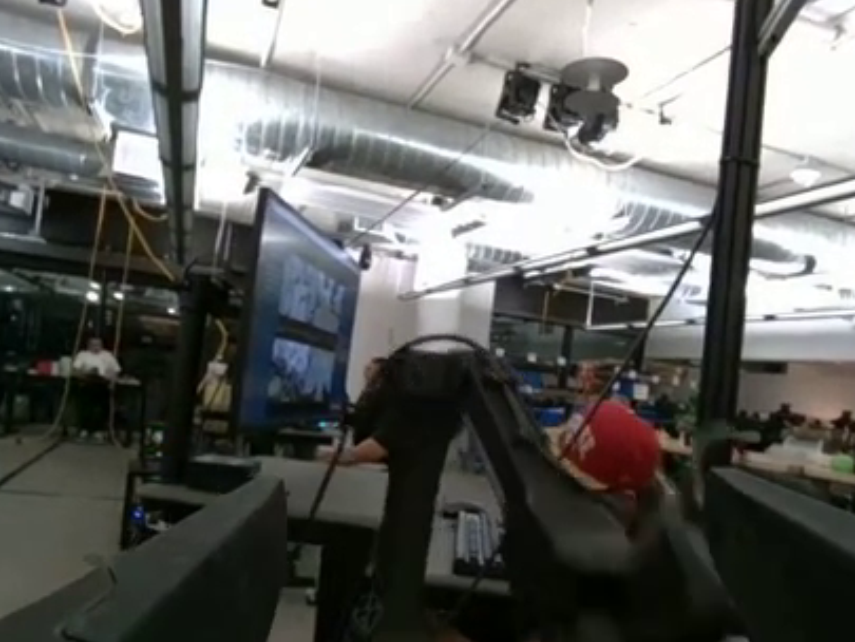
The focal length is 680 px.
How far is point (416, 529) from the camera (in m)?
0.630
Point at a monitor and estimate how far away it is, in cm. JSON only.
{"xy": [307, 273], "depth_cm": 140.4}
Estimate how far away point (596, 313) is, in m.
5.968
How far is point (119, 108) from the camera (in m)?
4.055
